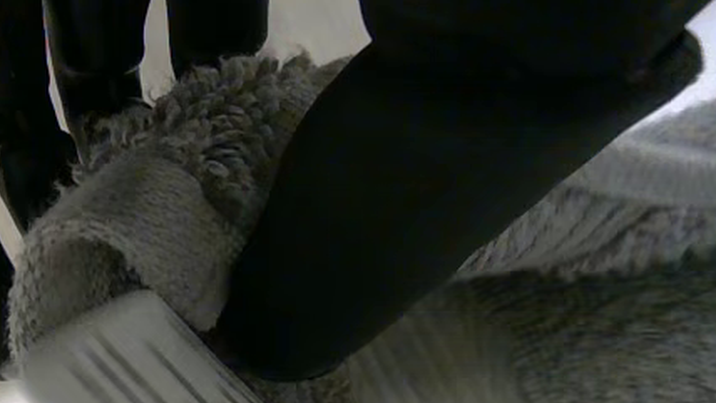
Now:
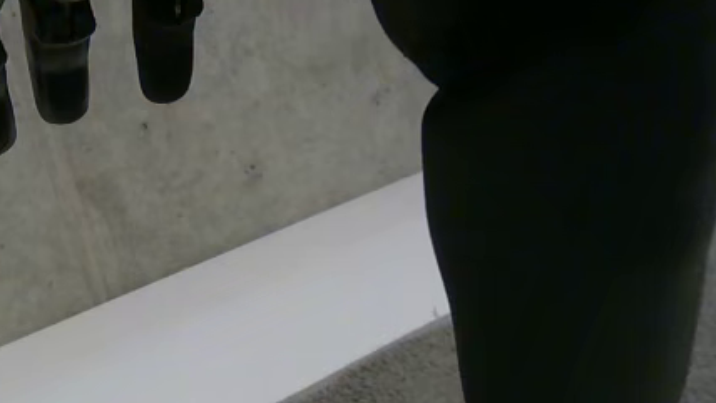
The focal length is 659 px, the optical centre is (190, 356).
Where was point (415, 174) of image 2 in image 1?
hidden
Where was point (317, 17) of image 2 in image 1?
out of view
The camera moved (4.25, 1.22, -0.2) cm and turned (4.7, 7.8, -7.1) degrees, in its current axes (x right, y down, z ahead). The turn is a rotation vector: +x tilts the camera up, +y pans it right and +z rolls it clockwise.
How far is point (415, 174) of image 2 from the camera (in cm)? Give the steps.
In image 1: hidden, so can't triangulate
Estimated depth ≈ 83.7 cm
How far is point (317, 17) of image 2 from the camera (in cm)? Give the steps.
In image 1: out of view, so can't triangulate
Estimated depth ≈ 73.0 cm
